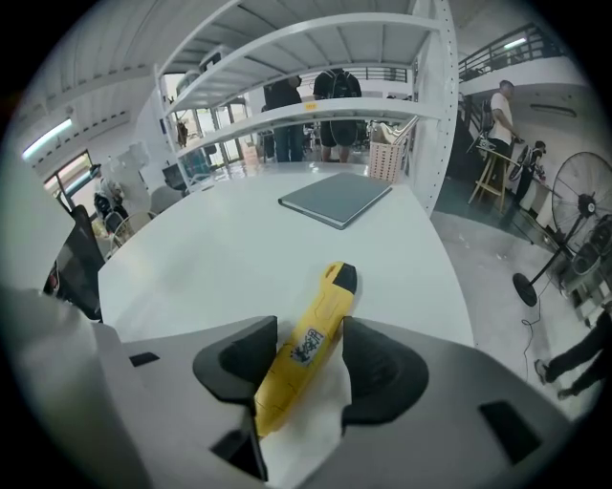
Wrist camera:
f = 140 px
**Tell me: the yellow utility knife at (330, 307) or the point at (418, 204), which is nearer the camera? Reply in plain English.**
The yellow utility knife at (330, 307) is closest.

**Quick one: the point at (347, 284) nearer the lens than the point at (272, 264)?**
yep

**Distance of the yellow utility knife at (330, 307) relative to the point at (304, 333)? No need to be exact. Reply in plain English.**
About 27 millimeters.

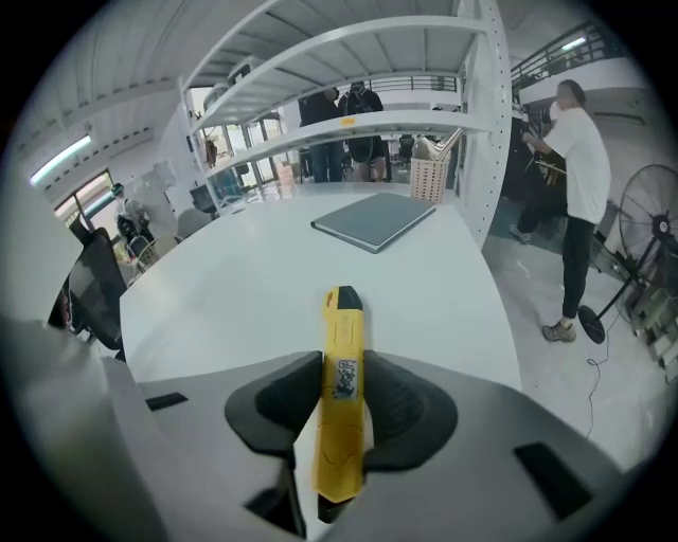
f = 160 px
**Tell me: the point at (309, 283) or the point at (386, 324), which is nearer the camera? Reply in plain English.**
The point at (386, 324) is closest.

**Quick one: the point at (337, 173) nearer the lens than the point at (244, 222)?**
nope

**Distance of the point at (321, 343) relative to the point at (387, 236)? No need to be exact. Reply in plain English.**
About 168 millimeters.

